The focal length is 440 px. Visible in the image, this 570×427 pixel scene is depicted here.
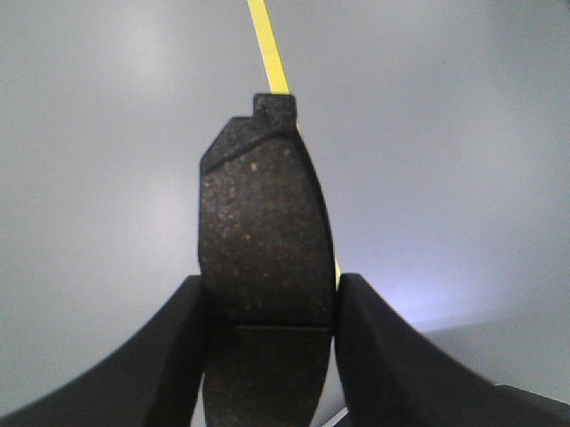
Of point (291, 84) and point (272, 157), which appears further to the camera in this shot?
point (291, 84)

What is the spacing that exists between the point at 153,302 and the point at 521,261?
0.915 m

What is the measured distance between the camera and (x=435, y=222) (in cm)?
114.0

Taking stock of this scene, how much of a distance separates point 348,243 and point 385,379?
42.44 inches

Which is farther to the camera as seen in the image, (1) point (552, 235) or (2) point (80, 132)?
(2) point (80, 132)

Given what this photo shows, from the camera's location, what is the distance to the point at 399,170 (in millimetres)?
1203

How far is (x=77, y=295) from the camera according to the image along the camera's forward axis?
1.112 m

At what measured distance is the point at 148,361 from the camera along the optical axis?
76mm

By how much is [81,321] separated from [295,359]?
1.116 m

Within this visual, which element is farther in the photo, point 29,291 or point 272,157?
point 29,291

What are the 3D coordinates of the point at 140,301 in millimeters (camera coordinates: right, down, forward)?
(-327, 264, 1097)

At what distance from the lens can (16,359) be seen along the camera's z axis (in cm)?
106.3

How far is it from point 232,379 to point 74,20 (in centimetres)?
160.3

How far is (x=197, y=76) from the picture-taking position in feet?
4.431

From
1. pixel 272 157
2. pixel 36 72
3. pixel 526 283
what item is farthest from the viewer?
pixel 36 72

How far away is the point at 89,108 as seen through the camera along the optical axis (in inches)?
52.27

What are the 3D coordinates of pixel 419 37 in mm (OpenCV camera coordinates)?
(460, -490, 1371)

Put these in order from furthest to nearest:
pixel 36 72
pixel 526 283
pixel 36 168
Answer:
pixel 36 72
pixel 36 168
pixel 526 283

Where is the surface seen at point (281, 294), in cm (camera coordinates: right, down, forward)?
(0.2, 2.5, 10.9)

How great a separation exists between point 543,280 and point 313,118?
0.724 metres

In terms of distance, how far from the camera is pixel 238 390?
0.374ft

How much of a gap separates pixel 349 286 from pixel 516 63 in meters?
1.454

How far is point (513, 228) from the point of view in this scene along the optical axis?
44.23 inches
